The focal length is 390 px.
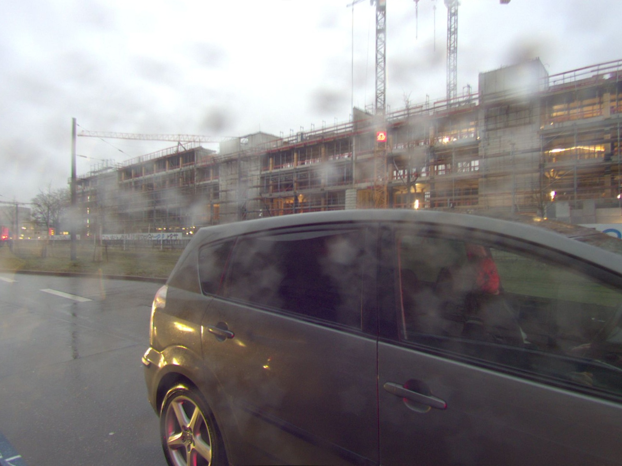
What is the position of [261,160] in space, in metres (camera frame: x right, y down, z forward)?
(-8.49, -12.04, 65.78)

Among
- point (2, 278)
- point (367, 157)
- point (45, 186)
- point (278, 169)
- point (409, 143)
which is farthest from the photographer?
point (278, 169)

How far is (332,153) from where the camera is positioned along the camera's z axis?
211ft

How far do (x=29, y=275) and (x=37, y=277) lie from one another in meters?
0.74

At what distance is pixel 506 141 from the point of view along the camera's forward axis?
41956 millimetres

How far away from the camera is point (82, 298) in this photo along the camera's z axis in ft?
29.4

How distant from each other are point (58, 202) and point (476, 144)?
135ft

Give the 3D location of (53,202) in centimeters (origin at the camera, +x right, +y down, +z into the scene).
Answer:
(-2024, -231, 2941)

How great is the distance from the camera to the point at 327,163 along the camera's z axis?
56592 millimetres

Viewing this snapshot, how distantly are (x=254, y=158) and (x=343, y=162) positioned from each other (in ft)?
60.6

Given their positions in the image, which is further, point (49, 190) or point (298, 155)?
point (298, 155)

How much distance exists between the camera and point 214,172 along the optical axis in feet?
243

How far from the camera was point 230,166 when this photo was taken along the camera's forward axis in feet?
231

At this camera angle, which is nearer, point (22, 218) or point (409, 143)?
point (409, 143)

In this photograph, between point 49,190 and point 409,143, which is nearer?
point 409,143

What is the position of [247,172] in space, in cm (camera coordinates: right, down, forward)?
(-1119, -1035, 6773)

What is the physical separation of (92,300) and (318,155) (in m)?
57.7

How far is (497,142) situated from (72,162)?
40240 millimetres

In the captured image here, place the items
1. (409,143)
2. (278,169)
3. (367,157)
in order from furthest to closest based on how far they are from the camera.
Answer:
(278,169)
(367,157)
(409,143)

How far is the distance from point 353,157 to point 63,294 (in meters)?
47.1

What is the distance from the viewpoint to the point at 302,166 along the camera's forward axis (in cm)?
7015

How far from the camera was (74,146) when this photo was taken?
86.3 feet

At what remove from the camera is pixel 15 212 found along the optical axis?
35730 mm
